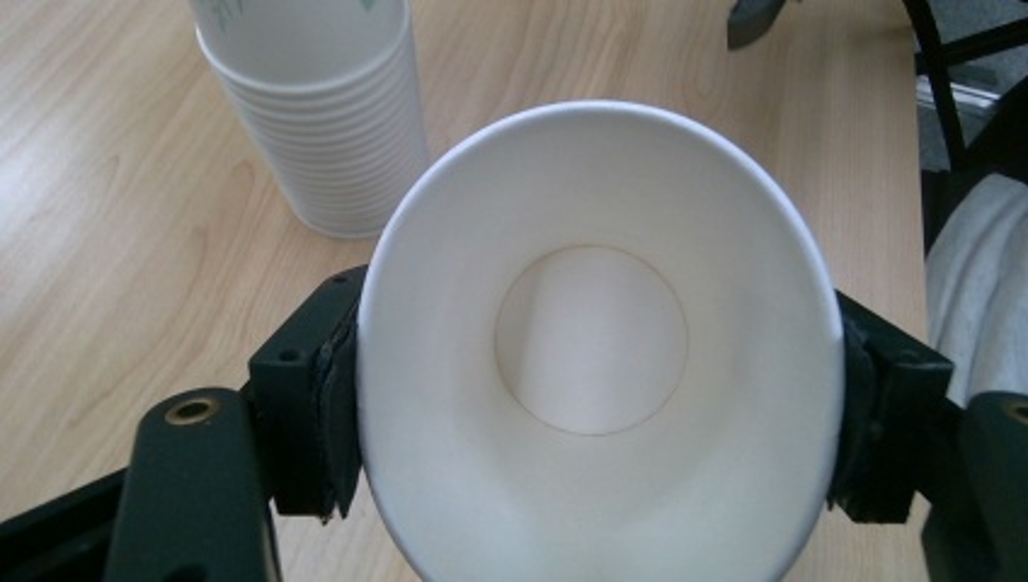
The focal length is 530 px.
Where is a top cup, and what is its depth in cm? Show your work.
Location: (297, 44)
Opposite edges: (202, 46), (393, 46)
Size in pixels = 393 - 202 = 191 px
True size ~ 6.0 cm
Depth = focal length * true size / size in pixels = 530 * 6.0 / 191 = 16.6 cm
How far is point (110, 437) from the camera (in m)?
0.21
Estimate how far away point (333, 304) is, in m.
0.08
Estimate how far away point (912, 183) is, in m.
0.29
